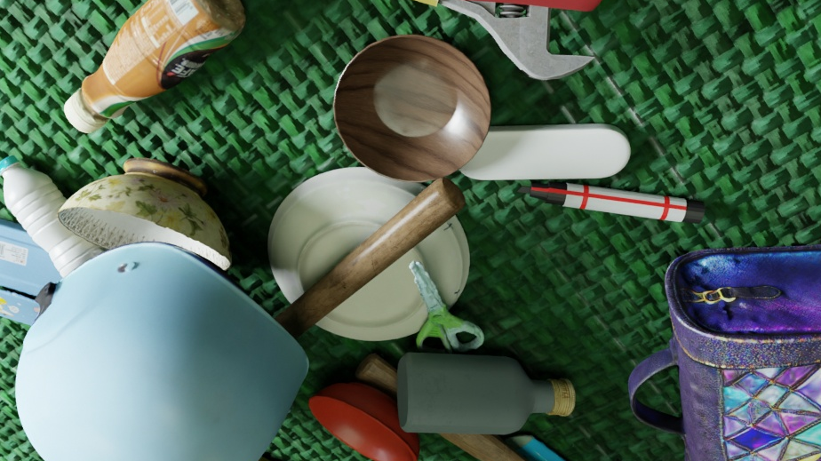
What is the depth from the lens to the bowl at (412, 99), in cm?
62.7
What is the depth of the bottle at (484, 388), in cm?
75.3
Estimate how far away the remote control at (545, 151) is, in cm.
64.6
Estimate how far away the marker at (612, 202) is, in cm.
65.8
